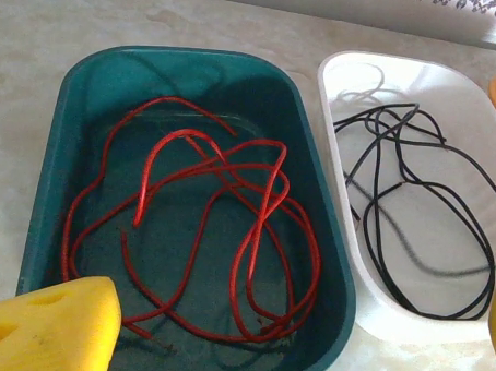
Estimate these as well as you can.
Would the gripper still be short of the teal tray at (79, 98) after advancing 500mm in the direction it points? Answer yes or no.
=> no
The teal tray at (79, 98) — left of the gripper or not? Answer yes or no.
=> yes
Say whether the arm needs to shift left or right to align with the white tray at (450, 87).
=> right
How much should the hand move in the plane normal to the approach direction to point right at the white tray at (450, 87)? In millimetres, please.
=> right 139mm, down 57mm
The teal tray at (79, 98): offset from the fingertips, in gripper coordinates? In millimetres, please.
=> left 155mm, down 28mm, forward 207mm
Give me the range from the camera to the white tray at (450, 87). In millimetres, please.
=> about 406mm
